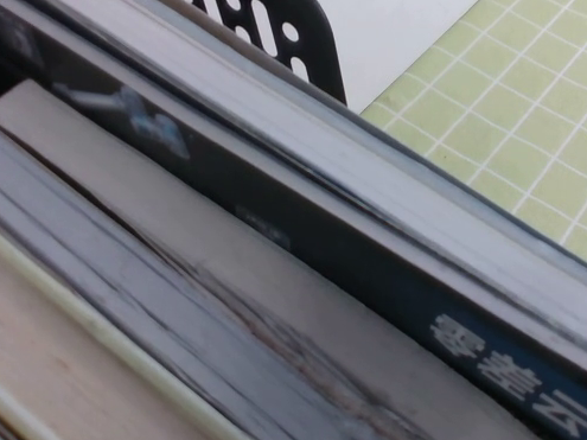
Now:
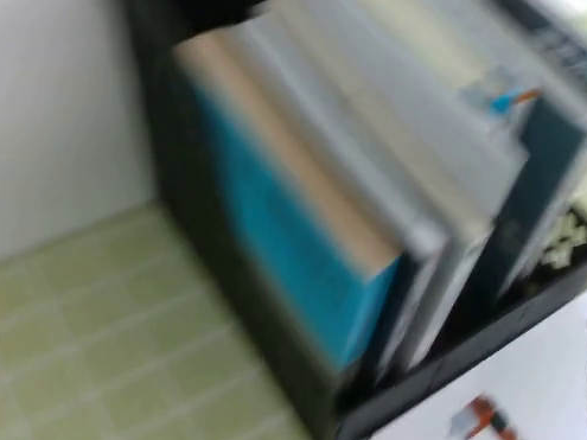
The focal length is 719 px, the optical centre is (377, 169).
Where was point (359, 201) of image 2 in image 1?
out of view
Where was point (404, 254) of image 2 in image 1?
out of view
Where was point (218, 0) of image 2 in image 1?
out of view
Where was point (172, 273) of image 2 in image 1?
out of view
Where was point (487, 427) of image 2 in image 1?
out of view
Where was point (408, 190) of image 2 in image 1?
out of view
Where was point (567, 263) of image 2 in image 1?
out of view
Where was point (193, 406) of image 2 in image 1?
out of view
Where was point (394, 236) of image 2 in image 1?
out of view
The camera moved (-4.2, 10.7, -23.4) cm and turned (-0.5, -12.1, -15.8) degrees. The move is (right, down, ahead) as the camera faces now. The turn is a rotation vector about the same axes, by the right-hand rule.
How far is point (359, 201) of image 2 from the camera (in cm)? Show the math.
Same point in image 1: out of view, so can't triangulate
Depth ≈ 34.3 cm
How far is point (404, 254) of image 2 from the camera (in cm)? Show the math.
Same point in image 1: out of view, so can't triangulate
Depth ≈ 33.5 cm
